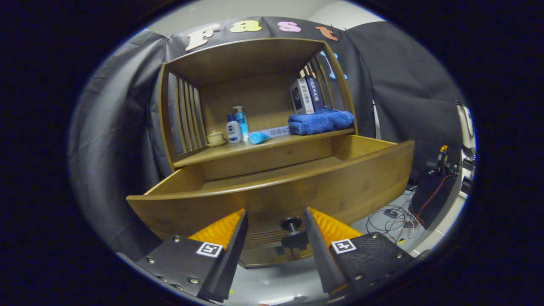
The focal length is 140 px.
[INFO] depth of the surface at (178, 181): 25.9 cm.
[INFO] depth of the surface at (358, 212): 16.7 cm.
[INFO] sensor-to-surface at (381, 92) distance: 73.1 cm.
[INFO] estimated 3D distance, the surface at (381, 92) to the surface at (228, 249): 127.0 cm.
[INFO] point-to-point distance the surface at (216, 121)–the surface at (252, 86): 26.7 cm.
